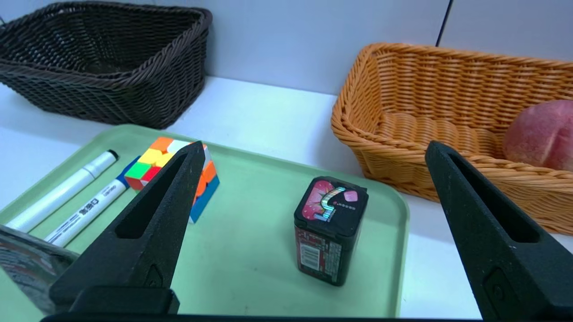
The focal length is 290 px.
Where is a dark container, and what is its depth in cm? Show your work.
Location: (331, 208)
Endpoints: (294, 219), (357, 238)
Size in pixels = sqrt((357 - 294)^2 + (238 - 219)^2) = 66 px
Real size ≈ 4.2 cm
Distance from the camera = focal length * real size / size in pixels = 290 * 4.2 / 66 = 18.5 cm
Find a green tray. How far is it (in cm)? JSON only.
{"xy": [237, 278], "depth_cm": 24.9}
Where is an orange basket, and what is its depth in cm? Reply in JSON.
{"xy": [424, 93], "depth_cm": 36.1}
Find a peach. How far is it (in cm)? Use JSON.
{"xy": [538, 140], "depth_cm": 26.0}
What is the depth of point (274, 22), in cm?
39.3
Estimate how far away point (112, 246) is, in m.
0.074
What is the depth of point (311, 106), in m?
0.430
